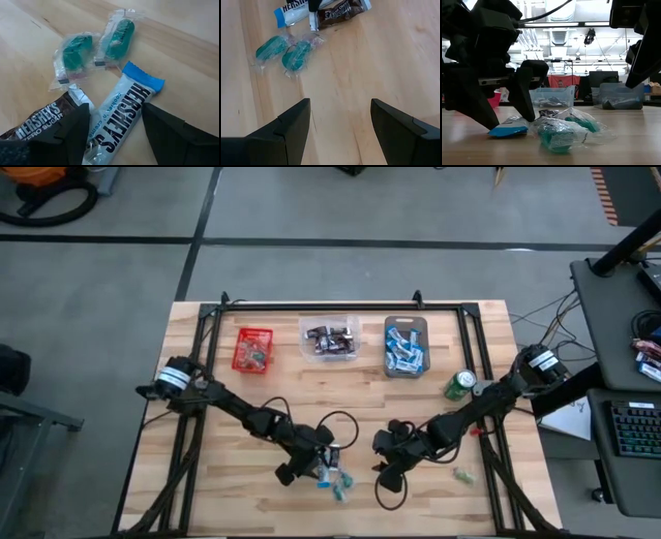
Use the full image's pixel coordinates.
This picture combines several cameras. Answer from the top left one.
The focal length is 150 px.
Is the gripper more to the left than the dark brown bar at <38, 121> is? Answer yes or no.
no
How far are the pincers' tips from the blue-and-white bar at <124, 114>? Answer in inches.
0.4 inches
